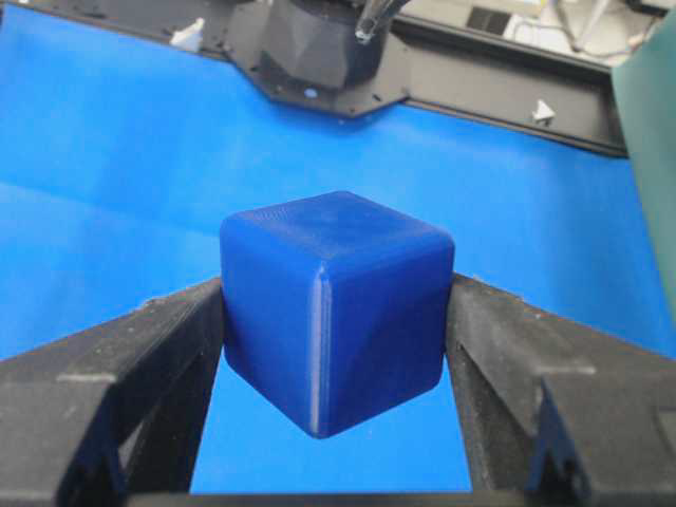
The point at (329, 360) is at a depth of 128 millimeters.
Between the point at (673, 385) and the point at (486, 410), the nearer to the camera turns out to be the point at (673, 385).
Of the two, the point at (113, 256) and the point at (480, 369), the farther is the point at (113, 256).
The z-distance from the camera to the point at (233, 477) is 442 millimeters.
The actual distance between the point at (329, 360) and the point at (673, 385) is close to 61 millimeters.
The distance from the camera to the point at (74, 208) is 546 millimeters.
